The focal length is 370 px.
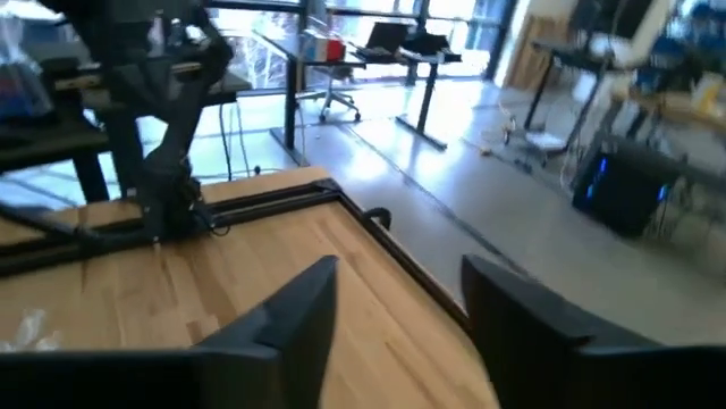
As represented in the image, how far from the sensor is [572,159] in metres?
3.430

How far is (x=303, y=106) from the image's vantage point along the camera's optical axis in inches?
142.79

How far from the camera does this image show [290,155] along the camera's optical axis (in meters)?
2.837

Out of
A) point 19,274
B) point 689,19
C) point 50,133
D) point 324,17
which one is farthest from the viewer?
point 324,17

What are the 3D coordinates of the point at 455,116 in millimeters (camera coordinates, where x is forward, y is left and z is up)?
(4078, -944, 970)

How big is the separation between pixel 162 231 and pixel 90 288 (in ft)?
0.501

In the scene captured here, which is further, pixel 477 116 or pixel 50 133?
pixel 477 116

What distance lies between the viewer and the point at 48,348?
1.695 ft

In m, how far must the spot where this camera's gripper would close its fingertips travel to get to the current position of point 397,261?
0.674

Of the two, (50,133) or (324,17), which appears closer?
(50,133)

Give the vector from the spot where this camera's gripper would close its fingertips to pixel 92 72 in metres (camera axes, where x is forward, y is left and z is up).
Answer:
(0.326, 0.345, 0.176)

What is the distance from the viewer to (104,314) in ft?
1.885

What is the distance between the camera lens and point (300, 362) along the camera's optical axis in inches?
2.63

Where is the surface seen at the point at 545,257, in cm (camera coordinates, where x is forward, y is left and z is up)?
(226.8, -108.4, -33.3)

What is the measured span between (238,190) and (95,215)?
293mm

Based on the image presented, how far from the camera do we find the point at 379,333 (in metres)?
0.619

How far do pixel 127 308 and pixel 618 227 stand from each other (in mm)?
2908

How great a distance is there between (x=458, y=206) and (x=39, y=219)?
235.0cm

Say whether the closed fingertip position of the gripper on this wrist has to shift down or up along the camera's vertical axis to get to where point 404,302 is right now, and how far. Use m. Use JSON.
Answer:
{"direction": "down", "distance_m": 0.166}

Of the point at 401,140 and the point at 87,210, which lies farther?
the point at 401,140

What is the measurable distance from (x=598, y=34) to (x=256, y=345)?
371.5cm

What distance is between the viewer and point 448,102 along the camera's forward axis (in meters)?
4.426

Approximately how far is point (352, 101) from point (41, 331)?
11.139 feet

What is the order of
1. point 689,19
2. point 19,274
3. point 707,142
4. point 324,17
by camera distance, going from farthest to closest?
point 324,17
point 689,19
point 707,142
point 19,274

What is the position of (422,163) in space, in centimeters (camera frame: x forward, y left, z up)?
(310.8, -43.9, 34.4)

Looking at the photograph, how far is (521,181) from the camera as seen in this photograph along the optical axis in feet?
10.041

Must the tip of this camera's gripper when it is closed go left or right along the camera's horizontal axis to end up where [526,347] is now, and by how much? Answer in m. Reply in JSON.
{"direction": "right", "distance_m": 0.020}
